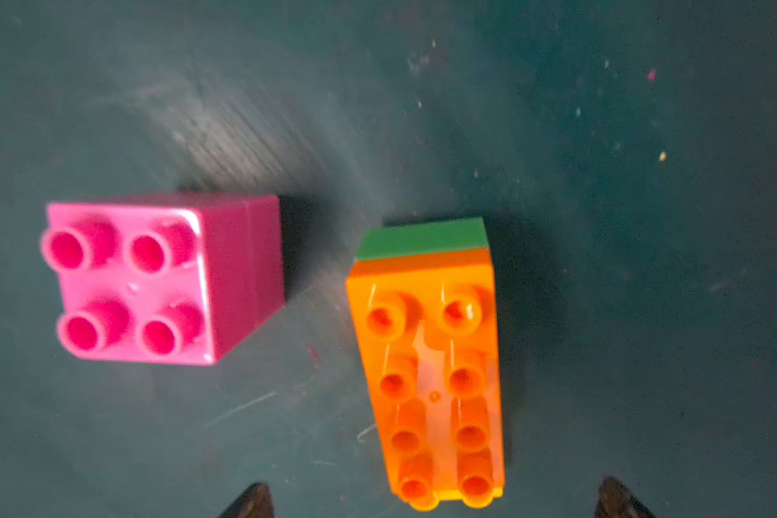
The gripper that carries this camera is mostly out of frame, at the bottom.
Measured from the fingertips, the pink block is 7.5cm away.
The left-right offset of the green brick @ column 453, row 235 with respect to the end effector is 0.8cm right.
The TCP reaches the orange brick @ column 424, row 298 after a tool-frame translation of 0.1cm right, 4.3cm up and 1.9cm forward.
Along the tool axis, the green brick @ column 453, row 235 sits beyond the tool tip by 3.7cm.
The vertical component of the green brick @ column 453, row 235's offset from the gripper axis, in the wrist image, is 5.0cm up.
